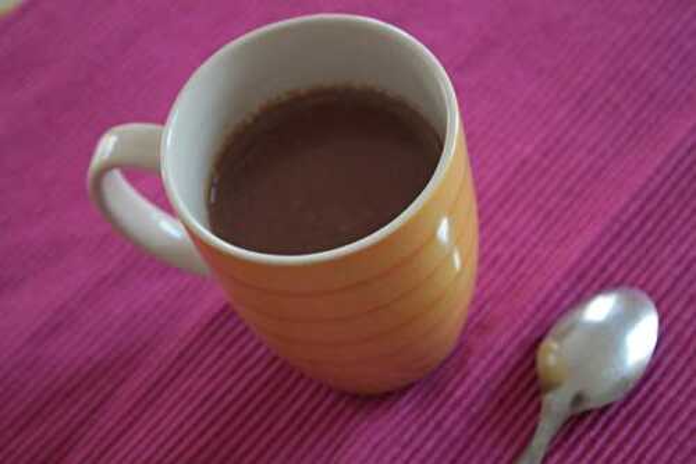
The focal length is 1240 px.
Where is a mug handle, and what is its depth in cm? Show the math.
Position in the image: (132, 202)
Opposite edges: (106, 133), (184, 269)
Size in the image = sqrt((184 - 106)**2 + (269 - 133)**2) = 157 px
Real size ~ 4.6 cm
Distance from the camera = focal length * real size / size in the image = 1240 * 4.6 / 157 = 36.3 cm
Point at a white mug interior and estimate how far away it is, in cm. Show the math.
Position in the image: (283, 74)
Opposite edges: (163, 141), (425, 49)
Size in the image = sqrt((425 - 163)**2 + (141 - 49)**2) = 278 px
Real size ~ 8.0 cm
Distance from the camera = focal length * real size / size in the image = 1240 * 8.0 / 278 = 35.7 cm
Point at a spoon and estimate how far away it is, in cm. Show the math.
Position in the image: (592, 360)
Opposite edges: (518, 463), (642, 291)
Size in the image = sqrt((642 - 518)**2 + (463 - 291)**2) = 212 px
Real size ~ 6.3 cm
Distance from the camera = focal length * real size / size in the image = 1240 * 6.3 / 212 = 36.8 cm
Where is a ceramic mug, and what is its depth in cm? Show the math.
Position in the image: (343, 286)
Opposite edges: (190, 80), (448, 353)
Size in the image = sqrt((448 - 190)**2 + (353 - 80)**2) = 376 px
Real size ~ 10.4 cm
Distance from the camera = focal length * real size / size in the image = 1240 * 10.4 / 376 = 34.3 cm
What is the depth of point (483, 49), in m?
0.449
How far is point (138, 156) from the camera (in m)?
0.341
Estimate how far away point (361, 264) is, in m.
0.314
